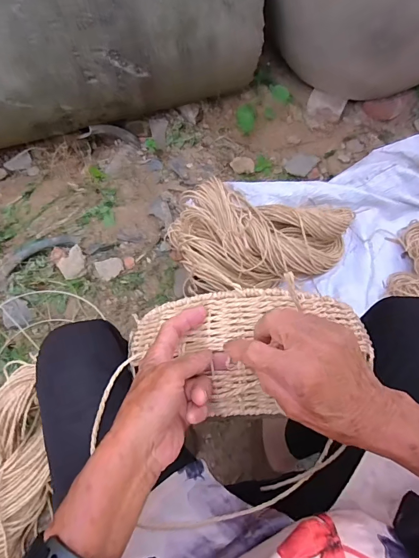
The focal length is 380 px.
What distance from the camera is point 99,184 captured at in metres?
1.145

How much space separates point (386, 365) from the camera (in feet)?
1.525

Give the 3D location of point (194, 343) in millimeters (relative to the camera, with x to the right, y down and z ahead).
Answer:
(-16, 66, 385)

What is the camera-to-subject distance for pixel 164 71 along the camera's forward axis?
100.8 centimetres

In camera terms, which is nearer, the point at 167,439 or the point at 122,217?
the point at 167,439

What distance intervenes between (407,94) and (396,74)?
252mm

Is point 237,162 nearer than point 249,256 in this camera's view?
No

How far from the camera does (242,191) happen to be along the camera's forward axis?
1095mm

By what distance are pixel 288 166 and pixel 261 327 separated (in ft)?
3.389

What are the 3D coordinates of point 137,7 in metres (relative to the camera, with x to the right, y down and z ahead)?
(-0.176, -0.662, 0.915)

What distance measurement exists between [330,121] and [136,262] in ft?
2.772

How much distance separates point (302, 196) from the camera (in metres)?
1.085

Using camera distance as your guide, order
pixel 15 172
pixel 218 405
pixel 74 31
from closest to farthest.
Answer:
pixel 218 405 < pixel 74 31 < pixel 15 172

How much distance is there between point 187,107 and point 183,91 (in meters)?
0.210

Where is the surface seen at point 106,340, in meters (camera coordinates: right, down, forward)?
(-0.133, 0.079, 0.482)

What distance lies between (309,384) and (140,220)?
90.5 cm

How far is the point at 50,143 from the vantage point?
118.2 cm

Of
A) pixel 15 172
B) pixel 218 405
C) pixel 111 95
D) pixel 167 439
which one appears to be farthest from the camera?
pixel 15 172

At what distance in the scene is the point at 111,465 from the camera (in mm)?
262

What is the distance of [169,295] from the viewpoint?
981 mm

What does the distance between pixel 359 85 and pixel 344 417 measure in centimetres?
122.5

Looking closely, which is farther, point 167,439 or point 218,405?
point 218,405

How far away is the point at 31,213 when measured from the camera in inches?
44.06
